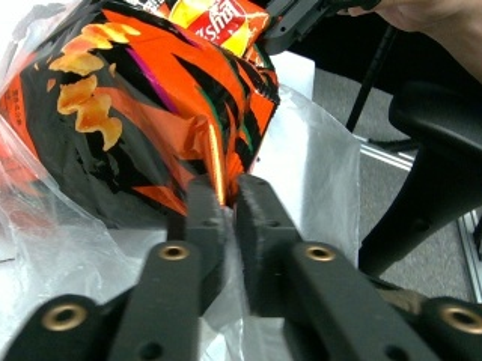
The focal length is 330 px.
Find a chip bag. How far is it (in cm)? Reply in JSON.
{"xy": [136, 109], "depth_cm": 12.5}
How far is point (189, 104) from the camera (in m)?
0.114
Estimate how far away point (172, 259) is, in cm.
6.9
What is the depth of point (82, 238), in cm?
21.0
